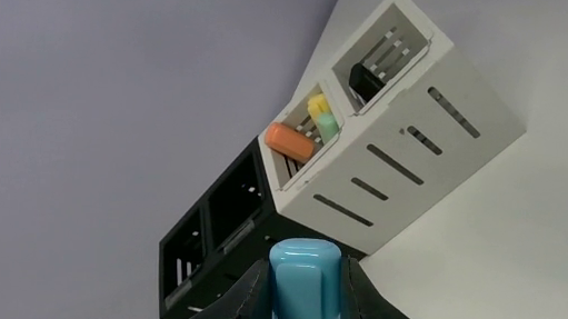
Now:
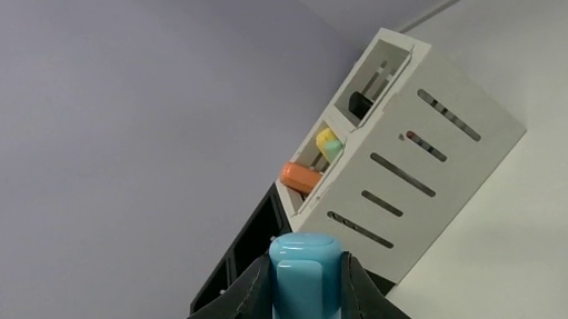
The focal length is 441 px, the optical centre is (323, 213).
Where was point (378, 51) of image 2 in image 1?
[390, 16]
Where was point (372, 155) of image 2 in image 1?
[369, 146]
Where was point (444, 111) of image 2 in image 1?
[448, 107]
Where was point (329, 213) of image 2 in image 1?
[316, 196]
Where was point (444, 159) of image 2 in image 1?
[439, 153]
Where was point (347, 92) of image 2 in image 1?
[348, 59]
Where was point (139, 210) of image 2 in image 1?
[103, 131]
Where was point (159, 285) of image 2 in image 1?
[124, 209]
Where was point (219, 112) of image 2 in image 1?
[194, 23]
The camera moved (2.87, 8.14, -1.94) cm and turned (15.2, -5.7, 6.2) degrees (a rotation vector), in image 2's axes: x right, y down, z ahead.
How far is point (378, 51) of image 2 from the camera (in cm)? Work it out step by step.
Same point in image 1: (390, 16)
Lens distortion: small
Without the rotation = (390, 16) rotated by (-15.2, 5.7, -6.2) degrees = (414, 134)
Parallax in y = 134 - 51 = 83 px
Pixels from centre = 134 - 213 = -79 px
Depth = (focal length × move down - pixels from centre × move ahead) / parallax = (441 × 8.14 - (-79) × (-1.94)) / 83 = (3589.74 - 153.26) / 83 = 3436.48 / 83 = 41.4 cm
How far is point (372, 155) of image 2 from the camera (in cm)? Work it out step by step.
Same point in image 1: (369, 146)
Lens distortion: small
Without the rotation = (369, 146) rotated by (-15.2, 5.7, -6.2) degrees = (412, 256)
Parallax in y = 256 - 155 = 101 px
Pixels from centre = 256 - 213 = 43 px
Depth = (focal length × move down - pixels from centre × move ahead) / parallax = (441 × 8.14 - 43 × (-1.94)) / 101 = (3589.74 - (-83.42)) / 101 = 3673.16 / 101 = 36.4 cm
